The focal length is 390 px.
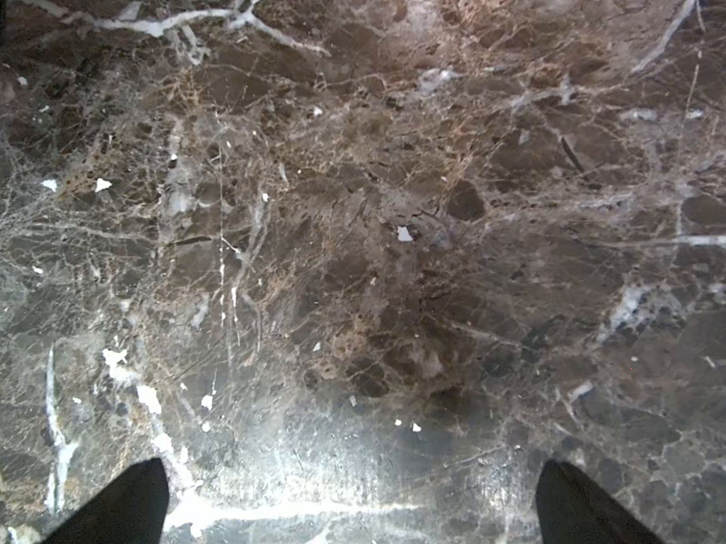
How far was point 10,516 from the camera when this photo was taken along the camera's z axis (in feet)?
0.603

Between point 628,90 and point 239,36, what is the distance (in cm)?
18.1

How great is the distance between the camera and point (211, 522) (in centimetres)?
18.0

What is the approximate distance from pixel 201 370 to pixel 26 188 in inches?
4.97

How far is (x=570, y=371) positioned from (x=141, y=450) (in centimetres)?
19.6

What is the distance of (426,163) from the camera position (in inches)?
7.09

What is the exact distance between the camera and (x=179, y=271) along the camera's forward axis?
0.607 ft

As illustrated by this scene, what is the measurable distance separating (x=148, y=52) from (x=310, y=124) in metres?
0.091

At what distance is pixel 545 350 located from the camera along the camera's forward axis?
17.4 centimetres

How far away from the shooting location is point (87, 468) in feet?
0.600

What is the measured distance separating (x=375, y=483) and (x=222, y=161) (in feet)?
0.509

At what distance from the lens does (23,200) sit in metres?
0.191

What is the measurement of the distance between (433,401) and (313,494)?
0.066m

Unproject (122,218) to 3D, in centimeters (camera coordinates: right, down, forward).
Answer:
(-11.8, -2.5, 18.8)

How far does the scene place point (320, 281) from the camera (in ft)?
0.594

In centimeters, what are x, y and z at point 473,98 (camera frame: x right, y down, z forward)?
(5.1, -7.4, 18.0)

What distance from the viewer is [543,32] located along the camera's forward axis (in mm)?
179

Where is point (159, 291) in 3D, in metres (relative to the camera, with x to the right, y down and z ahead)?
(-0.098, 0.009, 0.185)
